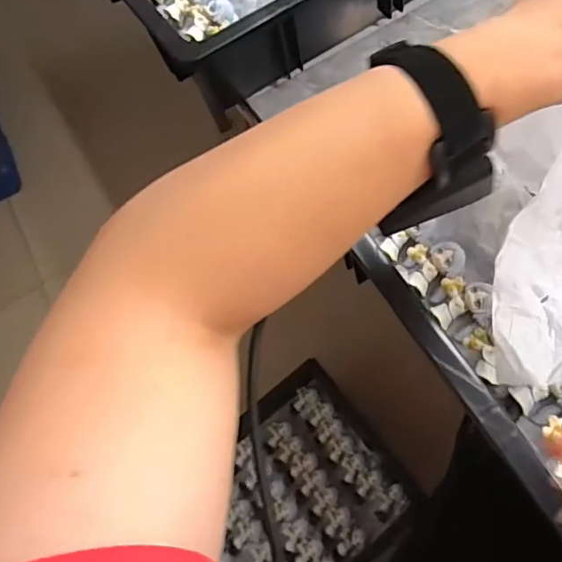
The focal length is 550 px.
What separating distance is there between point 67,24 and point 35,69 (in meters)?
0.19

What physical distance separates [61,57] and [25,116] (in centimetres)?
24.7

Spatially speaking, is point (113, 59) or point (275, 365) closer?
point (275, 365)

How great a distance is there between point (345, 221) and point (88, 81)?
189.0cm

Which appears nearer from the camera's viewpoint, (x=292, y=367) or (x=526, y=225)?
(x=526, y=225)

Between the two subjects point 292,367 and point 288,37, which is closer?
point 288,37

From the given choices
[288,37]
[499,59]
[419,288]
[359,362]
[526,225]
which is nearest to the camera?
[499,59]

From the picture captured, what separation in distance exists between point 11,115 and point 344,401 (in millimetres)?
1561

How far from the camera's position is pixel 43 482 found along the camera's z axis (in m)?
0.19

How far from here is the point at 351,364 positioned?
101.9cm

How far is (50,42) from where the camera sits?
1825 mm

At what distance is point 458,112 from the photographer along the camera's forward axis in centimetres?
21.1

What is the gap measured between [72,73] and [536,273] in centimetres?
187.5

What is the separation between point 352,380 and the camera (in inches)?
40.09

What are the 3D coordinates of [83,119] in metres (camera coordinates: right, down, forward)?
(-0.652, -0.552, 1.932)

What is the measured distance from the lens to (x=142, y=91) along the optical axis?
1931 millimetres

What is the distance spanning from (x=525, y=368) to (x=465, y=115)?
145mm

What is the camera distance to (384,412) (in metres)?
1.00

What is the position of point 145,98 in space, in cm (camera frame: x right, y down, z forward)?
(-46.1, -63.9, 194.4)

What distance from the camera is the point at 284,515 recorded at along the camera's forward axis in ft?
3.27

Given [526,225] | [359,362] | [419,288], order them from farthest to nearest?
[359,362] → [419,288] → [526,225]

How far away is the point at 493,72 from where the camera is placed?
213mm

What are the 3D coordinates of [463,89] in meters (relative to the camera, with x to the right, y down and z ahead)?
(0.075, -0.079, 0.211)
